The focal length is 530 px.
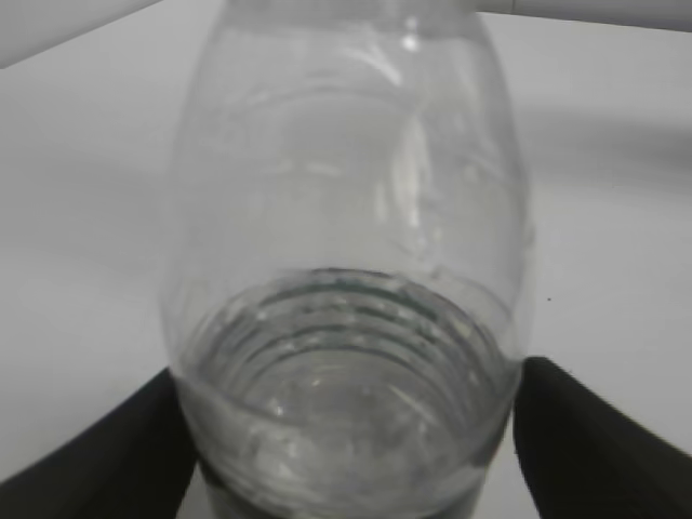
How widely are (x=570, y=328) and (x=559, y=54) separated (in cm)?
34.6

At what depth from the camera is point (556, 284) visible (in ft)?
0.802

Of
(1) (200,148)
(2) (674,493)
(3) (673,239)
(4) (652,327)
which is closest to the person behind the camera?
(2) (674,493)

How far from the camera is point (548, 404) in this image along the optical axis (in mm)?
100

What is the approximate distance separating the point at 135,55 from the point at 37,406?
385 millimetres

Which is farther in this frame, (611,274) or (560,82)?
(560,82)

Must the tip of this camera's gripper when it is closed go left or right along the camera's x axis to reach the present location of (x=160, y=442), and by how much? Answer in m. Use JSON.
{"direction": "left", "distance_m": 0.036}

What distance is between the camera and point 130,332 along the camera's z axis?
22.4 cm

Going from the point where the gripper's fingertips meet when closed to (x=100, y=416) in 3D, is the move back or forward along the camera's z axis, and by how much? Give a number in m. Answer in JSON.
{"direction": "forward", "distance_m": 0.073}

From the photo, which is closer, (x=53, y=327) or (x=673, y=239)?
(x=53, y=327)

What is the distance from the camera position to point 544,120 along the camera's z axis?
379mm

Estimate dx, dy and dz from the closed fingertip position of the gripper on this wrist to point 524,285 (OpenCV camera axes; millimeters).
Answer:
(79, -15, 124)

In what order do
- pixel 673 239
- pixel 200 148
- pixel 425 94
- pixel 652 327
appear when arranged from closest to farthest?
pixel 652 327
pixel 673 239
pixel 200 148
pixel 425 94

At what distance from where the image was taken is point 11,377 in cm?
20.4

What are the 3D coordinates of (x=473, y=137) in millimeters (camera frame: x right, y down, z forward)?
(85, -69, 355)

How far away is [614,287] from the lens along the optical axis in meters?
0.243

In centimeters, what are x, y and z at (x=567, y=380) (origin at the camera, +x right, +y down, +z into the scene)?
(4.3, 2.7, 10.5)

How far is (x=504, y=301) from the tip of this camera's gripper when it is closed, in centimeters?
13.5

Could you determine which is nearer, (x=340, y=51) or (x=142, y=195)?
(x=142, y=195)

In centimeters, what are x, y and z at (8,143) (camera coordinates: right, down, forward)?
(-22.3, -6.5, 35.4)

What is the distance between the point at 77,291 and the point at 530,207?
0.233 meters

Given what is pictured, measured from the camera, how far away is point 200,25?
56.7 centimetres

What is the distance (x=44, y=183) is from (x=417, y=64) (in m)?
0.294

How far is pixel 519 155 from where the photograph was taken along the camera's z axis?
339 mm

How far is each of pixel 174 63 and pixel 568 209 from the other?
0.361 m

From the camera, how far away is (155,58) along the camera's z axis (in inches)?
19.12

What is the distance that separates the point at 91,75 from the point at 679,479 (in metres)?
0.492
